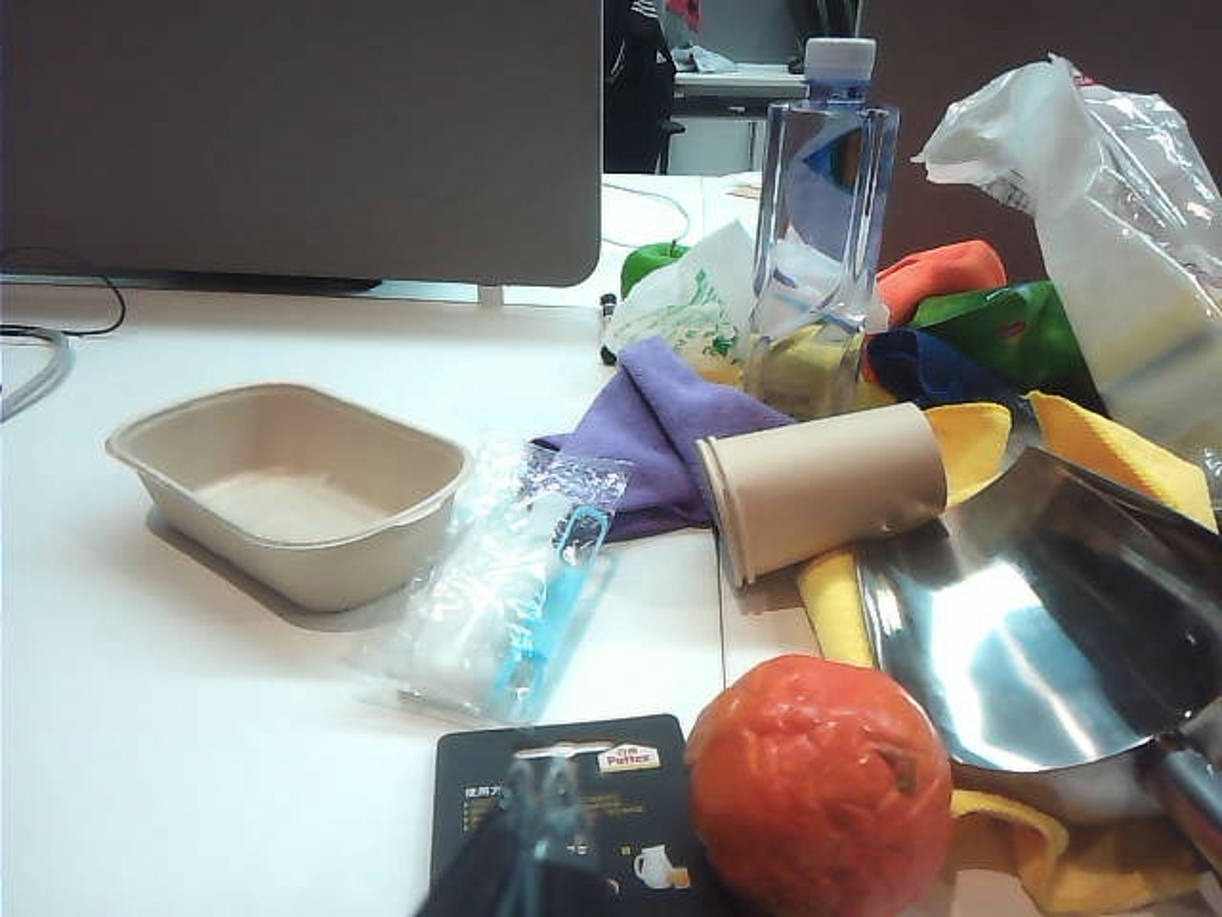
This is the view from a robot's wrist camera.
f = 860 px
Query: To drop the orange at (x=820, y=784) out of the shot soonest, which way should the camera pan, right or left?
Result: Left
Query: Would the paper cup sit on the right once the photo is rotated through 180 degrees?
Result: No
